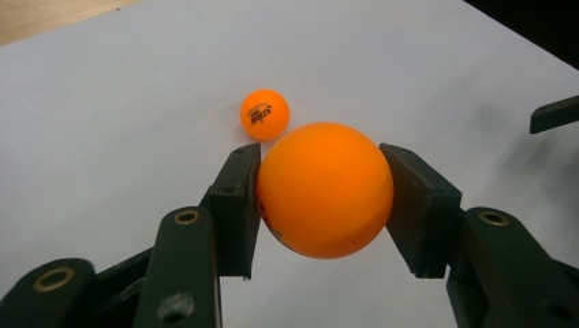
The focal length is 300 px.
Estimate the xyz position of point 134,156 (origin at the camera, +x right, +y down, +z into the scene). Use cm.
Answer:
(-11.8, -0.6, 22.5)

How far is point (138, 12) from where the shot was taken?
302 millimetres

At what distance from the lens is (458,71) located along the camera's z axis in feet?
1.11

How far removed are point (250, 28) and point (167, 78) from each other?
11.1 centimetres

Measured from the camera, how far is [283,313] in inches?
7.41

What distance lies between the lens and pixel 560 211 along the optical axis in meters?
0.27

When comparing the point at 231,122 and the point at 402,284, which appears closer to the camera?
the point at 402,284

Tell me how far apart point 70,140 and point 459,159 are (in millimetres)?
331

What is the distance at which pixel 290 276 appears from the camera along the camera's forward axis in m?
0.20

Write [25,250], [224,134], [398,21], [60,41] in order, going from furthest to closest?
[398,21], [60,41], [224,134], [25,250]

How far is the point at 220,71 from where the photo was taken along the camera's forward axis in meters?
0.28

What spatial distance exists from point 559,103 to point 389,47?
169 mm

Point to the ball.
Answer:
[325,189]

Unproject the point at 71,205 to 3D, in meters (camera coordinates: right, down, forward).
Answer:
(-0.149, 0.028, 0.200)

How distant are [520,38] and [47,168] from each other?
54.2cm

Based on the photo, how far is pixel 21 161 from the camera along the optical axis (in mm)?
210

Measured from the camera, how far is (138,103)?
0.814 ft

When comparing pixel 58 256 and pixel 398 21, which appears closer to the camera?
pixel 58 256
